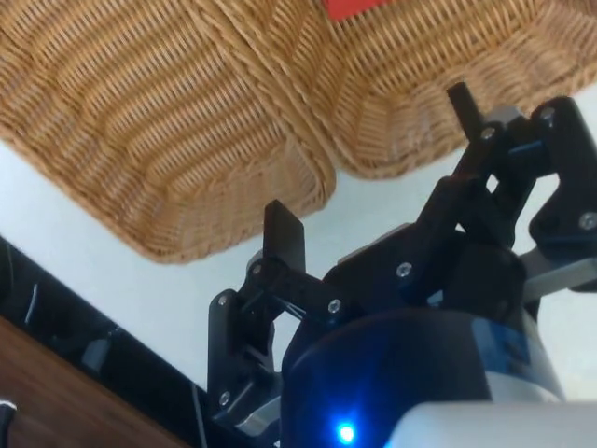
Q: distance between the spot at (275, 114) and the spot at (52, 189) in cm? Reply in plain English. The real-world distance between the spot at (275, 114) and the spot at (52, 189) is approximately 27 centimeters.
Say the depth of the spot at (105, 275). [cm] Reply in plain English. The distance from the camera to the spot at (105, 275) comes out to 61 centimeters.
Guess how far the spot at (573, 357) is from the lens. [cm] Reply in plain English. In this image, the depth of the spot at (573, 357) is roughly 62 centimeters.
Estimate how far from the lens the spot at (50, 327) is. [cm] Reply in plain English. The camera is separated from the spot at (50, 327) by 79 centimeters.
